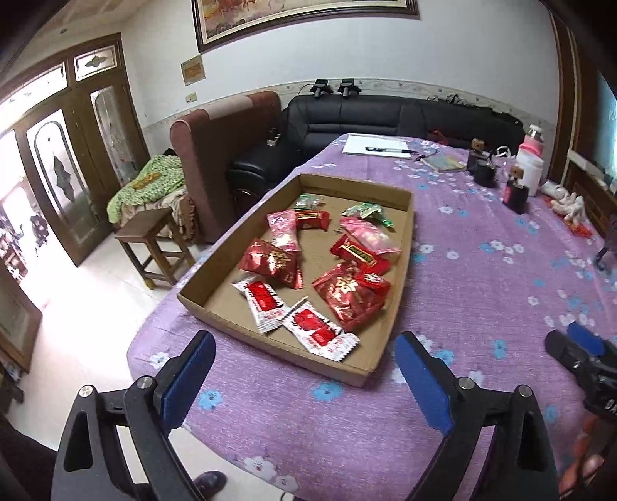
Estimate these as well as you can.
**Question:** Is it the shallow cardboard tray at [401, 270] or point [302, 253] that's farther from the camera?
**Answer:** Point [302, 253]

**Question:** Is distance camera to the purple floral tablecloth at [482, 278] smaller than 38 centimetres? Return a boolean.
**Answer:** True

**Question:** Estimate the real-world distance between the purple floral tablecloth at [482, 278] and the shallow cardboard tray at [401, 270]. Use cm. Round it. Spell it out.
**Answer:** Thirteen centimetres

**Question:** If I'm looking through this camera, how far away is point [194, 124] in cm? Round it. Spell it out.
**Answer:** Ninety-eight centimetres

**Question:** Point [418, 86] is further than point [423, 375] by how much in cm? Round it. Spell it out.
**Answer:** One hundred nine centimetres

**Question:** Would point [193, 101] be more than 100 centimetres from the camera in this shot? Return a boolean.
**Answer:** True

